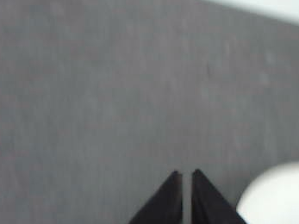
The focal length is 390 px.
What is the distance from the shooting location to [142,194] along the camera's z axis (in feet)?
1.006

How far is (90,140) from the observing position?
0.345 m

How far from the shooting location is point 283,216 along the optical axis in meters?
0.311

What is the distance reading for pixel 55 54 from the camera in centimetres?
45.2

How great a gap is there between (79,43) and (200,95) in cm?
16.3

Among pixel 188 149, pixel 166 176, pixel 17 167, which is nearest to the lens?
pixel 17 167

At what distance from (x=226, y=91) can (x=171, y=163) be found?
0.158 m

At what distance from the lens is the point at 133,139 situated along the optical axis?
14.07 inches

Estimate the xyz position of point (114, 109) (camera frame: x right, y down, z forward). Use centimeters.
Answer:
(-3.3, -0.2, 38.8)

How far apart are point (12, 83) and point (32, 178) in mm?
129

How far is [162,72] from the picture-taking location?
468 mm

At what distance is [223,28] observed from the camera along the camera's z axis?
0.633 meters

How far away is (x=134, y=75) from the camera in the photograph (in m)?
0.449

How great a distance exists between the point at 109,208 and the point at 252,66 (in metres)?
0.330

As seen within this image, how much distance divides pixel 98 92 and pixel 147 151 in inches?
3.73

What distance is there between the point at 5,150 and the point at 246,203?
18.9 cm

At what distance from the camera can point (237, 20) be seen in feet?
2.240

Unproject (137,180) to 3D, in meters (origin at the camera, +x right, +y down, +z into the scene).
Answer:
(-0.009, 0.054, 0.317)

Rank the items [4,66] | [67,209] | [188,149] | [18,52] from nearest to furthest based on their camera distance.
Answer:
[67,209] < [188,149] < [4,66] < [18,52]

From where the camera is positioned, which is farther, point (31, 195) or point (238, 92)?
point (238, 92)

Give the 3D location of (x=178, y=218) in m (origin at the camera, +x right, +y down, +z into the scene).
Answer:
(0.008, 0.028, 0.104)

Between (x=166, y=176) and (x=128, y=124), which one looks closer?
(x=166, y=176)
